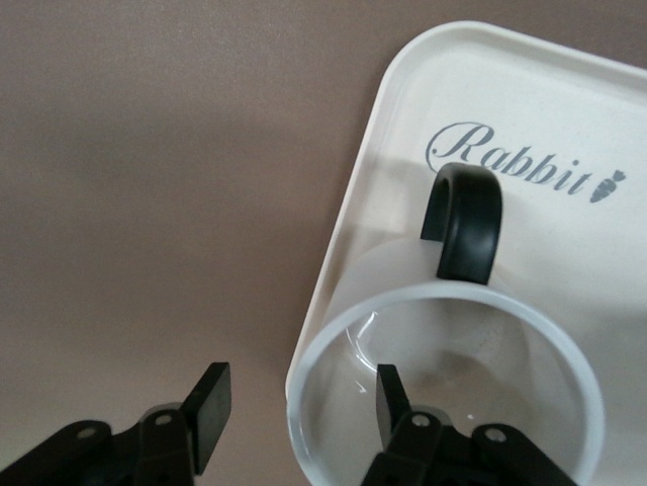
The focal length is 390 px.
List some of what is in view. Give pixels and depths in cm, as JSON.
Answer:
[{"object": "cup", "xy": [445, 385], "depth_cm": 20.7}]

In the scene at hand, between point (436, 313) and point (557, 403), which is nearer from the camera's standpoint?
point (557, 403)

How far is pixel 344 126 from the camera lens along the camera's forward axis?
7.44 inches

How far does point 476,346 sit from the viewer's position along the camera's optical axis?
0.661 feet

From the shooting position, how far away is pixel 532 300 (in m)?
0.194

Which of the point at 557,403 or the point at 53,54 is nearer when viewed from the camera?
the point at 557,403

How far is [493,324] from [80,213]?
0.763 feet

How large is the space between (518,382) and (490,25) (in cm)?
15.1

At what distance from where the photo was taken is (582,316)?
0.630 feet

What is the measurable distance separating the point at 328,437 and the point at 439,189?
0.105m

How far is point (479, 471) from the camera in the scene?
99 millimetres

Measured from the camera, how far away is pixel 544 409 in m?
0.138

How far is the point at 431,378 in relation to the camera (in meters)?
0.209

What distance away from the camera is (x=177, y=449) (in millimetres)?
95

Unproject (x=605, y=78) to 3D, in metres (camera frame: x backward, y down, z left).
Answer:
(-0.166, -0.072, -0.119)

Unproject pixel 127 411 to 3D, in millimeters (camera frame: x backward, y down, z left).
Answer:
(-250, 105, 128)

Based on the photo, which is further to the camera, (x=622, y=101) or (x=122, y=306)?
(x=122, y=306)

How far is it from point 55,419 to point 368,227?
9.72 inches
